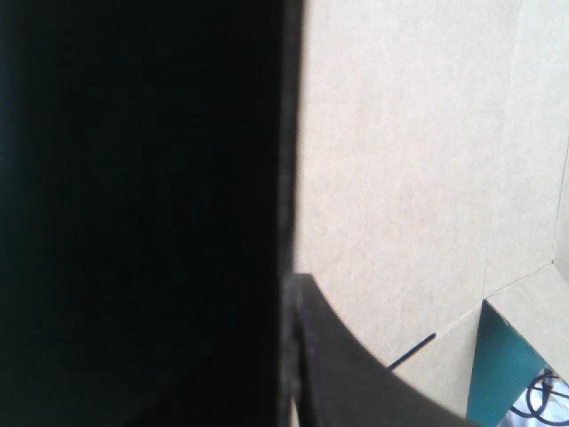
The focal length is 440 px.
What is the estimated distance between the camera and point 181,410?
6.2 cm

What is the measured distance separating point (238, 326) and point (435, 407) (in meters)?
0.041

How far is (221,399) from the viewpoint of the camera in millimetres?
65

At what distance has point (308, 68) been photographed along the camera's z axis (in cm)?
14.9

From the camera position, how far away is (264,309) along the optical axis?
9.6 centimetres

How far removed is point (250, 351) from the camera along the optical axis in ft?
0.263

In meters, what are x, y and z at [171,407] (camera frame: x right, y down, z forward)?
(-0.015, 0.031, 0.063)

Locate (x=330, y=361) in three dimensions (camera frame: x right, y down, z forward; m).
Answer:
(0.008, 0.029, 0.076)

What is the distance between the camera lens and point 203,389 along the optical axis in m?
0.068

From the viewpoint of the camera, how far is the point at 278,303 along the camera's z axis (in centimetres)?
10.0

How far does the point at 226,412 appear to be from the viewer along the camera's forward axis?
2.40 inches

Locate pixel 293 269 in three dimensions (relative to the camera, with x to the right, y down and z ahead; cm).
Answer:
(0.5, 2.9, 16.2)

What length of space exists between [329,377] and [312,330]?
1.6 cm

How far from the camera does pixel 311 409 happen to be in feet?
0.204

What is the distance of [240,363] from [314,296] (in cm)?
2.9

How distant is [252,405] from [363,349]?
0.026 metres
